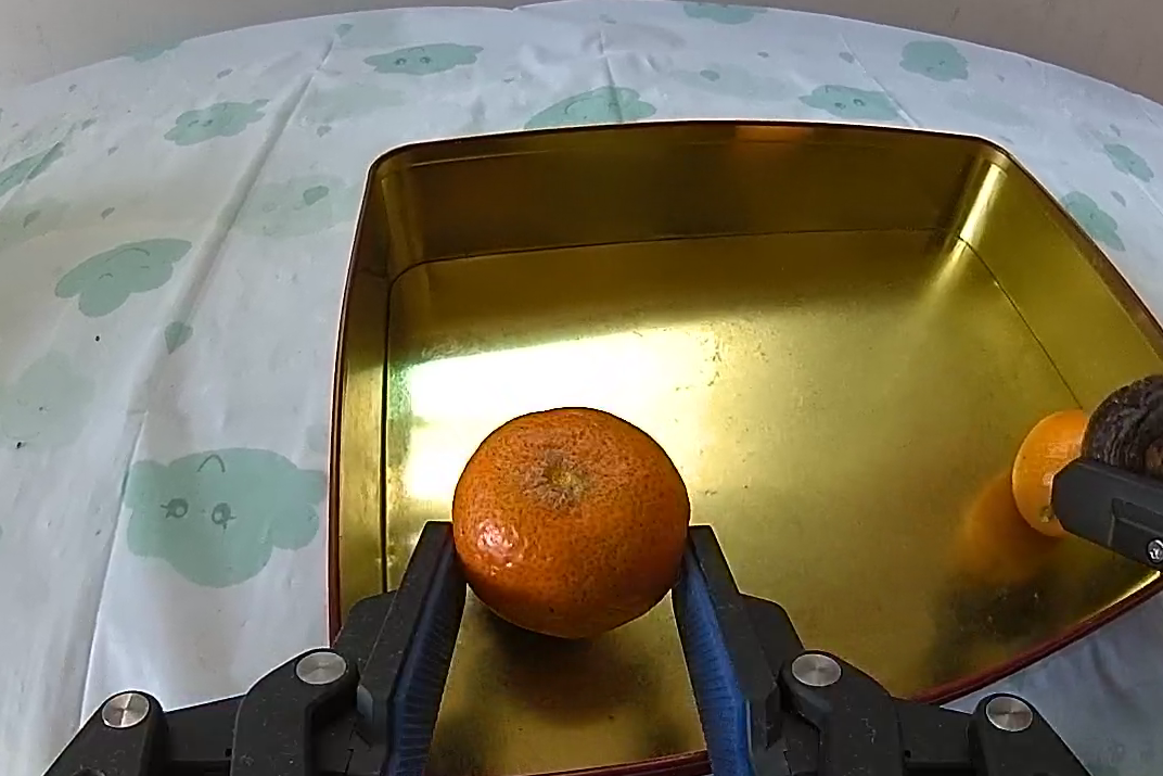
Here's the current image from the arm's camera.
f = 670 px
Which one is less deep in the scene, the gold tin tray or the orange near (571, 507)?
=> the orange
Estimate the real-world distance between the gold tin tray near (842, 321) and the orange near (571, 507). No need to be exact.
=> 152 mm
Not the length, the width: how wide is the orange near (571, 507)? No need to be exact.
=> 39 mm
